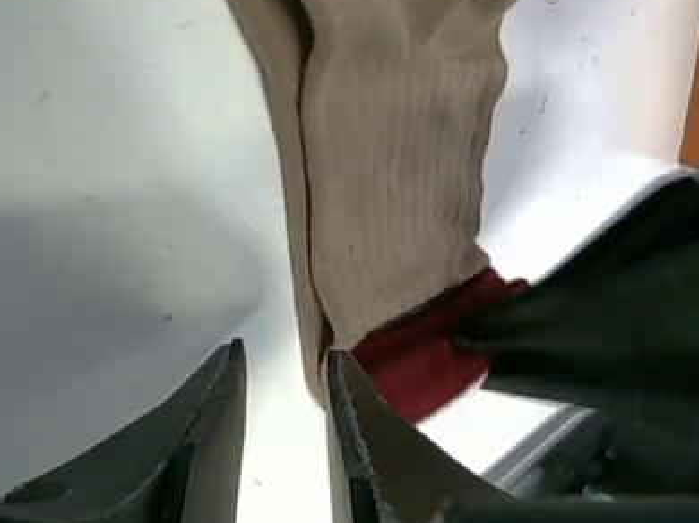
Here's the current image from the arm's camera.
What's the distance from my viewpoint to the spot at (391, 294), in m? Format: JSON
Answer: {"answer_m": 0.200}
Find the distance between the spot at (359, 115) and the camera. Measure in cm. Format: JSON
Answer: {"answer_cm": 17.1}
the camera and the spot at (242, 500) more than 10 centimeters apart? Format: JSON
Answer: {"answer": true}
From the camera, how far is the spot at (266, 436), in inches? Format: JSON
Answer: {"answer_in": 7.5}
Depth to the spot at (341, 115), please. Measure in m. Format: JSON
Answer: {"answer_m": 0.165}
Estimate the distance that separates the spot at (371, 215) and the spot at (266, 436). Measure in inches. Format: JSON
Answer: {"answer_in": 2.6}
